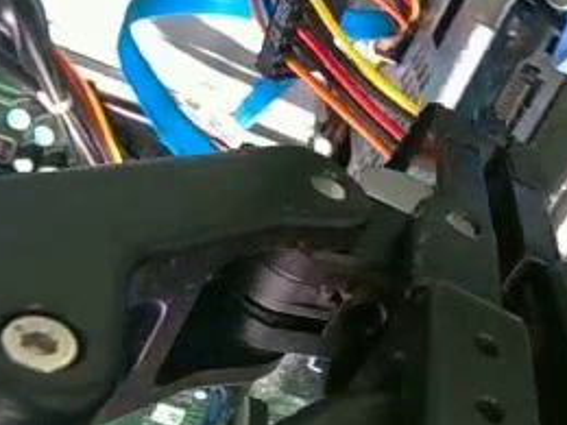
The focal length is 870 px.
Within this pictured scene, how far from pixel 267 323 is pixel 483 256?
0.03 metres

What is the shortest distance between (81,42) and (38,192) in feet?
0.85

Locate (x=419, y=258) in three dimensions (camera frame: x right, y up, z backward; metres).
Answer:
(0.017, -0.006, -0.106)

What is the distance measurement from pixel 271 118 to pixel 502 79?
164mm

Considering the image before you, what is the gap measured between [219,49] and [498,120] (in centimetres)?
18.7

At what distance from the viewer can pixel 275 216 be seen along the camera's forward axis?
0.10 meters

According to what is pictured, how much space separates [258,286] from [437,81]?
3.88 inches

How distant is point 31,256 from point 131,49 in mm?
109

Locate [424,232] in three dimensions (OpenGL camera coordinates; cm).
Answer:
(1.8, -0.3, -11.2)

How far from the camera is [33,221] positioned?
8.4 cm

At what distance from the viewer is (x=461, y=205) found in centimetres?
12.3

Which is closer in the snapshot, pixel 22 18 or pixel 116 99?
pixel 22 18

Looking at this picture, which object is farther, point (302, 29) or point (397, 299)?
point (302, 29)

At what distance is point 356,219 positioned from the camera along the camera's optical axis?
110 millimetres

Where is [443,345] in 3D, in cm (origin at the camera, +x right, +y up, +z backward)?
(1.6, -1.3, -8.5)

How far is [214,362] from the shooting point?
0.344ft

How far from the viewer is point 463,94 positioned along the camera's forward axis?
0.18m

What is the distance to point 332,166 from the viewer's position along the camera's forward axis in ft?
0.38

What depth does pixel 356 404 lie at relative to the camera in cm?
8.4

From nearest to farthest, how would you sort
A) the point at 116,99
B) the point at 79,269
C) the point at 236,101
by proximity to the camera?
the point at 79,269, the point at 116,99, the point at 236,101

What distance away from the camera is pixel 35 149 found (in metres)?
0.34

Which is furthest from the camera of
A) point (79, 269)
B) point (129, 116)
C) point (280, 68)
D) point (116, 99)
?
point (116, 99)

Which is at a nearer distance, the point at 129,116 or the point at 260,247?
the point at 260,247
